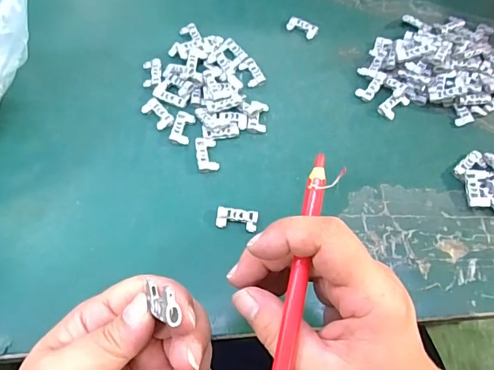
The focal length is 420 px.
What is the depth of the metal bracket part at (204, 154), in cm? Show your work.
Opposite edges: (204, 137), (209, 171)
Physical size ≈ 2.7 cm
Apparent size = √((209 - 204)² + (171 - 137)²) = 34 px
Depth = focal length · physical size / apparent size = 420 · 2.7 / 34 = 33.4 cm
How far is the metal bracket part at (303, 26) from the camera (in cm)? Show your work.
Opposite edges: (288, 21), (316, 34)
Physical size ≈ 3.1 cm
Apparent size = √((316 - 288)² + (34 - 21)²) = 31 px
Depth = focal length · physical size / apparent size = 420 · 3.1 / 31 = 42.0 cm
